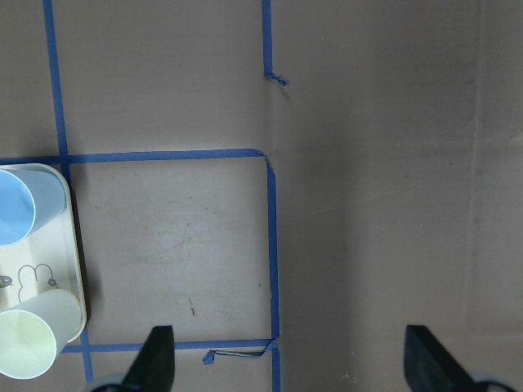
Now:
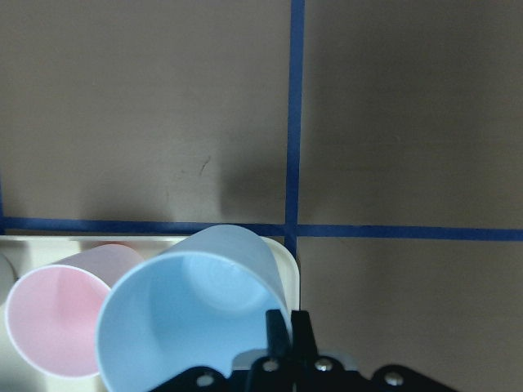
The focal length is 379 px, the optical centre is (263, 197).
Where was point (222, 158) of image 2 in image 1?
[10, 111]
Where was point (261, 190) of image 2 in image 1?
[40, 132]
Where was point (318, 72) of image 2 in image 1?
[66, 48]
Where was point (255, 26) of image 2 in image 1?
[20, 20]
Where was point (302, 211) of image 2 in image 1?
[70, 146]
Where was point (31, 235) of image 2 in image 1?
out of view
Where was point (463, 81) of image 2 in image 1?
[164, 49]
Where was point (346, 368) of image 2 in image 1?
on the gripper
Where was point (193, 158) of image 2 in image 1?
out of view
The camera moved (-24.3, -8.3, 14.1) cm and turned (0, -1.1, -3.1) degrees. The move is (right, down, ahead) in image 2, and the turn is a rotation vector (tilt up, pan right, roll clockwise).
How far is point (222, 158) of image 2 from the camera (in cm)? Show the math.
In image 1: (10, 111)
Lens distortion: small
Without the rotation = (10, 111) rotated by (0, 1.1, 3.1) degrees = (25, 99)
Disparity in x = 25 − 222 = -197 px
Pixels from centre = 25 − 263 = -238 px
Depth = (focal length × move right − pixels from centre × move ahead) / disparity = (379 × (-24.3) − (-238) × 14.1) / (-197) = (-9209.7 − (-3355.8)) / (-197) = -5853.9 / (-197) = 29.7 cm
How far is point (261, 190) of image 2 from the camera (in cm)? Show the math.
In image 1: (40, 132)
Lens distortion: small
Without the rotation = (40, 132) rotated by (0, 1.1, 3.1) degrees = (53, 121)
Disparity in x = 53 − 261 = -208 px
Pixels from centre = 53 − 263 = -210 px
Depth = (focal length × move right − pixels from centre × move ahead) / disparity = (379 × (-24.3) − (-210) × 14.1) / (-208) = (-9209.7 − (-2961)) / (-208) = -6248.7 / (-208) = 30.0 cm
